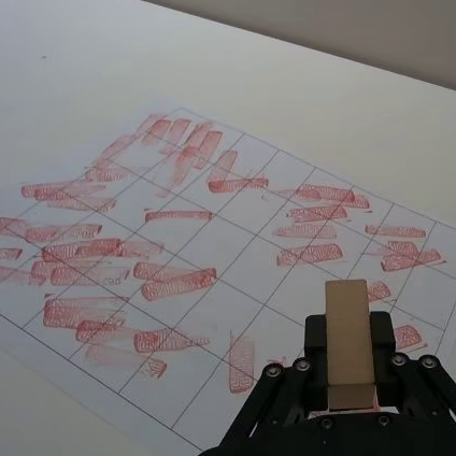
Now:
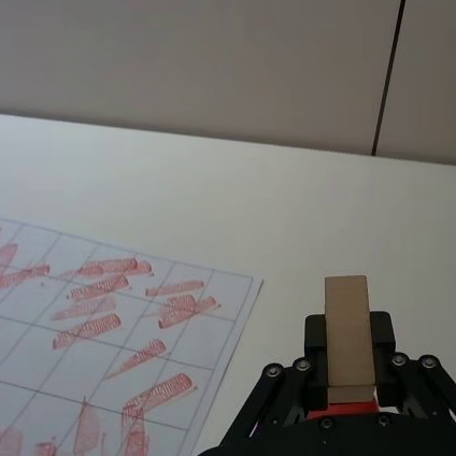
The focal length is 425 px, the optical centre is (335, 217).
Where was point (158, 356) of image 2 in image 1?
[383, 300]
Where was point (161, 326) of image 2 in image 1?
[384, 269]
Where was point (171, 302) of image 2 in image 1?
[392, 246]
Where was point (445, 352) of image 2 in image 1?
out of view
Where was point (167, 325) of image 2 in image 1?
[390, 269]
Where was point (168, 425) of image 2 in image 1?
hidden
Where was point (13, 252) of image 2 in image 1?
[234, 158]
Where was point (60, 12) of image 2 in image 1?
out of view
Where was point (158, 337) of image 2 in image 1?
[382, 279]
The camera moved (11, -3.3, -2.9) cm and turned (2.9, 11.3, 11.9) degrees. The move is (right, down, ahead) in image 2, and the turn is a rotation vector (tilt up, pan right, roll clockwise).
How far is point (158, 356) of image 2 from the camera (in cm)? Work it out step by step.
Same point in image 1: (383, 300)
Lens distortion: small
Corrected for the turn = (383, 300) rotated by (-2.9, -11.3, -11.9) degrees = (318, 319)
Shift in x = 318 - 158 = 160 px
Pixels from centre = 318 - 335 = -17 px
Depth = (focal length * move right - pixels from centre * move ahead) / shift = (425 * 11 - (-17) * (-2.9)) / 160 = (4675 - 49.3) / 160 = 4625.7 / 160 = 28.9 cm
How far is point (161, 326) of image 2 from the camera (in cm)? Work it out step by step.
Same point in image 1: (384, 269)
Lens distortion: small
Corrected for the turn = (384, 269) rotated by (-2.9, -11.3, -11.9) degrees = (312, 288)
Shift in x = 312 - 161 = 151 px
Pixels from centre = 312 - 335 = -23 px
Depth = (focal length * move right - pixels from centre * move ahead) / shift = (425 * 11 - (-23) * (-2.9)) / 151 = (4675 - 66.7) / 151 = 4608.3 / 151 = 30.5 cm
